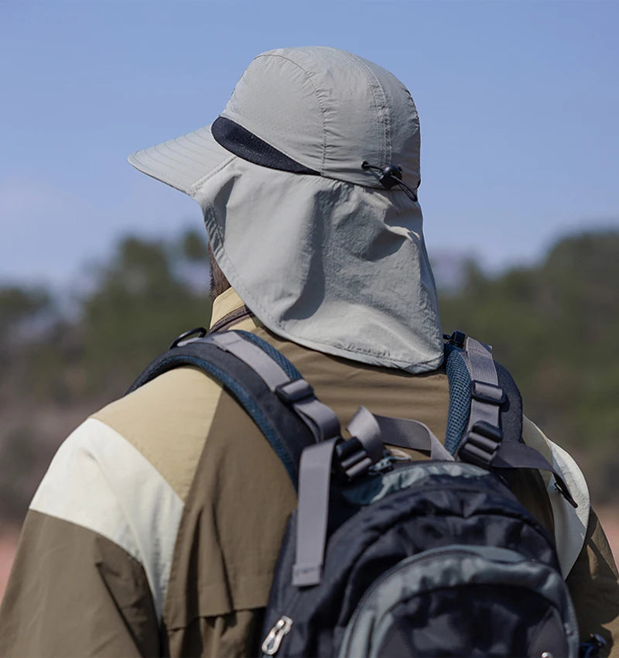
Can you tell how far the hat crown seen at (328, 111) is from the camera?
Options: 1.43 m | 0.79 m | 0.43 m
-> 1.43 m
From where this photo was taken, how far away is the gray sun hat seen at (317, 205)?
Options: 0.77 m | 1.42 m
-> 1.42 m
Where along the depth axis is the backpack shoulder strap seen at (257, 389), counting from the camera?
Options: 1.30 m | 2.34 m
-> 1.30 m
